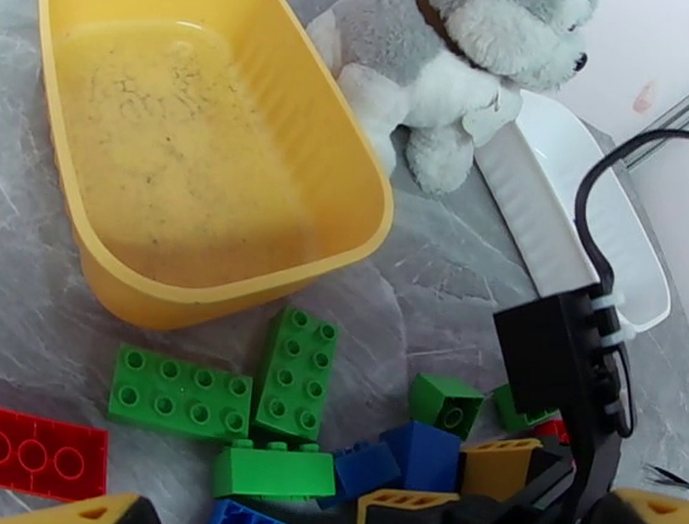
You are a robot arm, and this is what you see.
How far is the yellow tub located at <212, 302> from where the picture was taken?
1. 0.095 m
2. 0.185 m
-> 2.
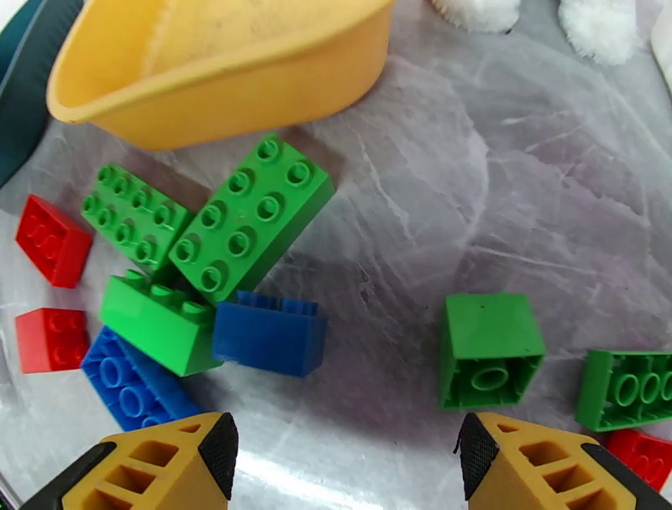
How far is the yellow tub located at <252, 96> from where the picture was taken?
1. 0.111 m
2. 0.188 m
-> 1.
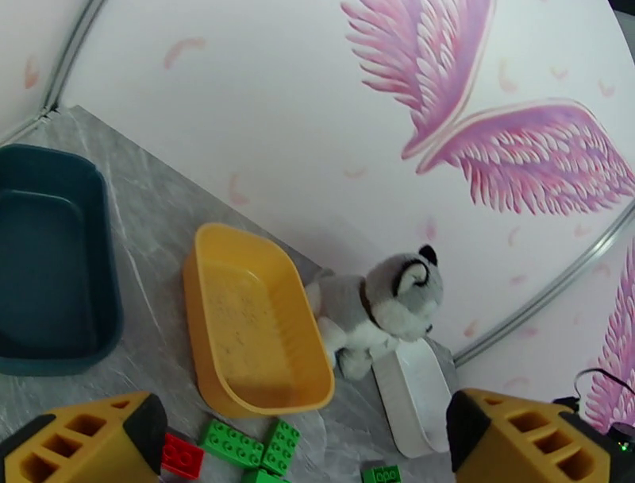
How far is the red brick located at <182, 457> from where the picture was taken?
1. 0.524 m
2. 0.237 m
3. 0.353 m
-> 2.
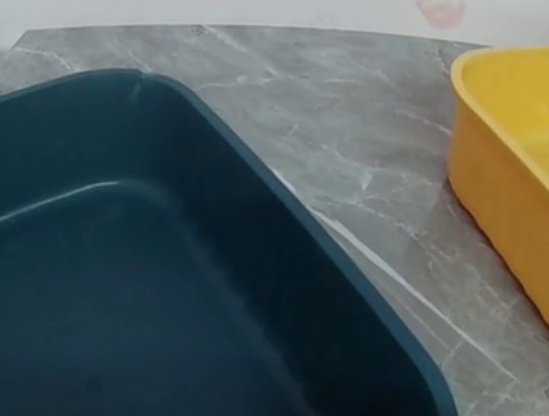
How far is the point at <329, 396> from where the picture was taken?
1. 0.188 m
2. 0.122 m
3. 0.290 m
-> 1.
